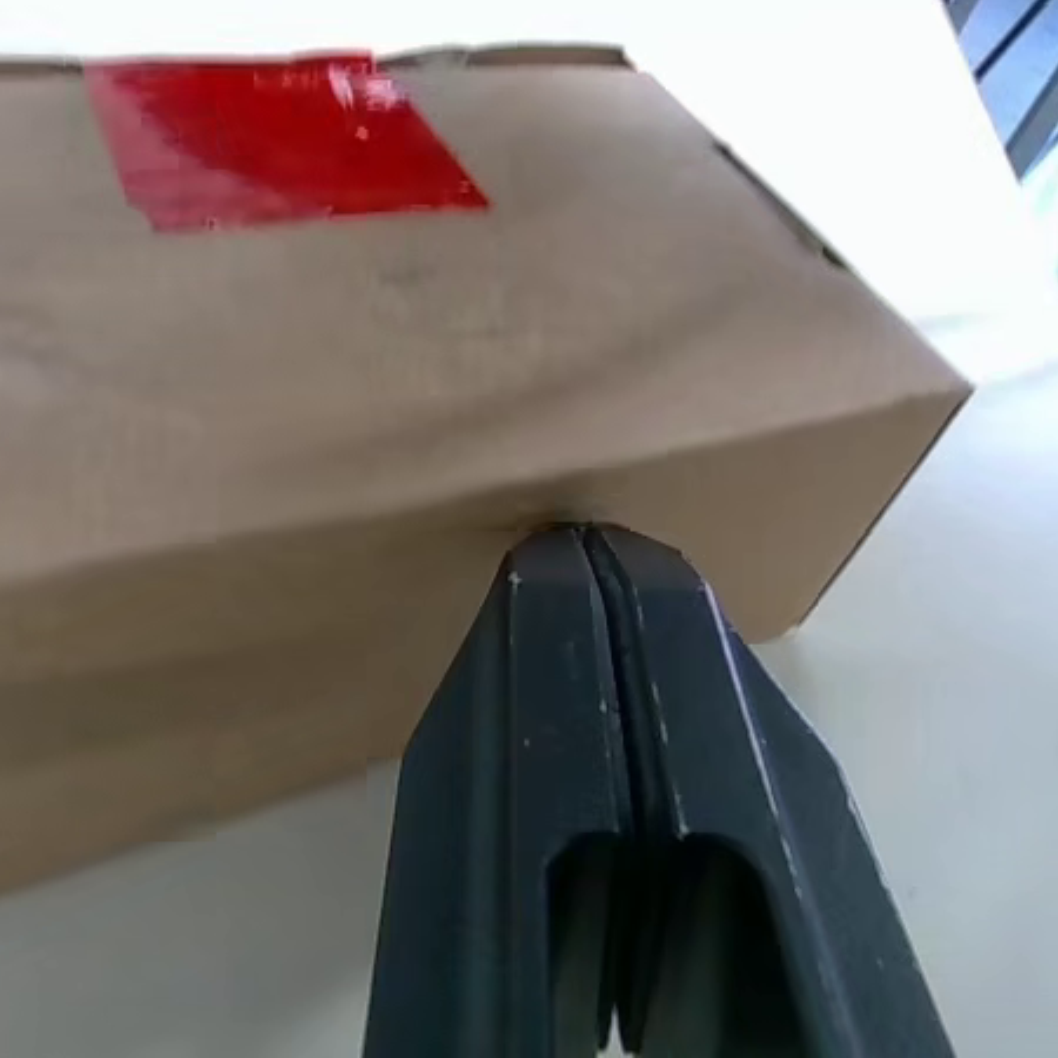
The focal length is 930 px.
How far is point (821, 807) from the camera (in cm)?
6.2
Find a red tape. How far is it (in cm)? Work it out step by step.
Pixel: (222, 146)
Opposite edges: (111, 149), (435, 138)
Apparent span = √((435 - 111)² + (149 - 138)²) = 324 px
Physical span ≈ 4.4 cm
Depth = focal length × physical span / apparent span = 930 × 4.4 / 324 = 12.6 cm
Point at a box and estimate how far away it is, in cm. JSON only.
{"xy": [184, 377], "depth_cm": 9.5}
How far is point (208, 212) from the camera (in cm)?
11.4
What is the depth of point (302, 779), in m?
0.111
